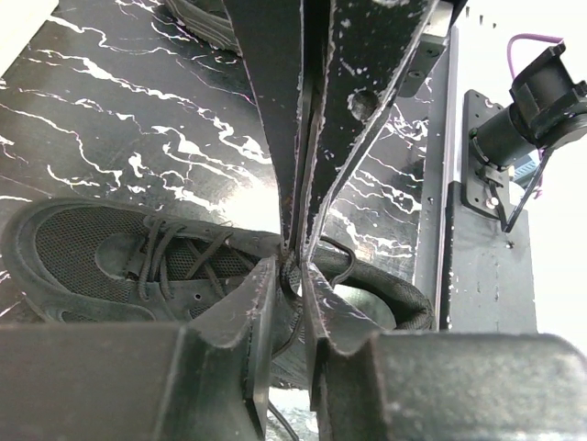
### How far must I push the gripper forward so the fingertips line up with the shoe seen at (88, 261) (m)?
0.033 m.

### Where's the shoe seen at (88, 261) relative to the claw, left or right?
Left.

